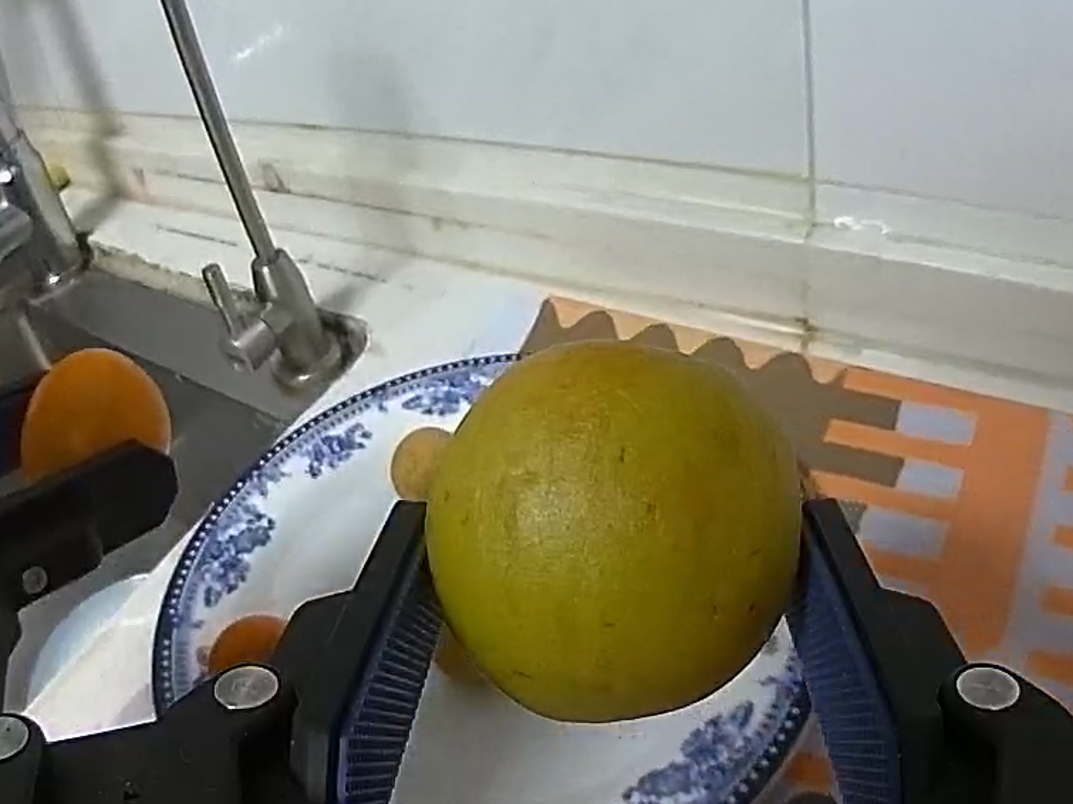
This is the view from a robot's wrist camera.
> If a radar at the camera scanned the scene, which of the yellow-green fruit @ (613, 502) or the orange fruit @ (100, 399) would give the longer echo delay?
the orange fruit
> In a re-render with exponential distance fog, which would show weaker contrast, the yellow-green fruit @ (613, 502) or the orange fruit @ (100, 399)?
the orange fruit
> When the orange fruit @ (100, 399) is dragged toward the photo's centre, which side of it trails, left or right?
left
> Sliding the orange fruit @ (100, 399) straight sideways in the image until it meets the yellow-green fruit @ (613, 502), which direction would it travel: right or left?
right
